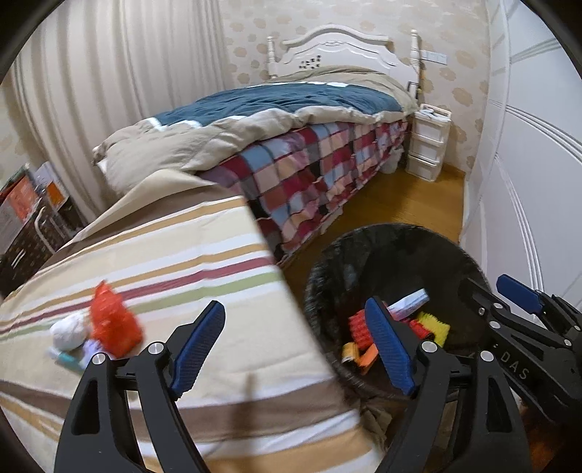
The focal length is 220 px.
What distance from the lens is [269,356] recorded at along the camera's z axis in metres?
0.142

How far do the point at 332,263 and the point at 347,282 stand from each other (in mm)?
42

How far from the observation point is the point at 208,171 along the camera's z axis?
40.5cm

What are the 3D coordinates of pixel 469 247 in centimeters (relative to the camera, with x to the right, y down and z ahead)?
(81.1, 1.3, 78.7)

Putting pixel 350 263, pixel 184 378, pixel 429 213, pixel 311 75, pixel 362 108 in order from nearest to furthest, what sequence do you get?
1. pixel 184 378
2. pixel 350 263
3. pixel 362 108
4. pixel 429 213
5. pixel 311 75

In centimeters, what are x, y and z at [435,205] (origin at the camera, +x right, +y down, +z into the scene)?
(97.4, -26.8, 127.9)

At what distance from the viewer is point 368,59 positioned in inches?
52.78

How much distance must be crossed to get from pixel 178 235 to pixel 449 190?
1.828 meters

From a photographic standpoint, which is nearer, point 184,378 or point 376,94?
point 184,378

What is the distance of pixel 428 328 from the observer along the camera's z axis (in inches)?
11.21

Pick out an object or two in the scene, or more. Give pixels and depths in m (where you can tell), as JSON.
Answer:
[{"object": "striped table", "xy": [182, 255], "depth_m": 0.220}, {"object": "white paper wad", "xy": [69, 329]}, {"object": "teal scrap", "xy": [69, 360]}, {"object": "black-lined trash bin", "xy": [400, 247], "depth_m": 0.340}, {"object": "red-orange plastic bag", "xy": [113, 324], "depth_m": 0.127}, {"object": "checked quilt", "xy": [309, 175], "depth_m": 0.639}]

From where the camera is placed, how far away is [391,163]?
1.474 meters

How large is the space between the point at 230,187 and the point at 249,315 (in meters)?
0.333

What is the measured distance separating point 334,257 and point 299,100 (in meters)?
0.521

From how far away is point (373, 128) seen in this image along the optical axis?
909mm

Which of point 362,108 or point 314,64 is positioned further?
point 314,64

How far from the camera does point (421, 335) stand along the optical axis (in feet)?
0.910

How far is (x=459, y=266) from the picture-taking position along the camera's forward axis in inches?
11.06
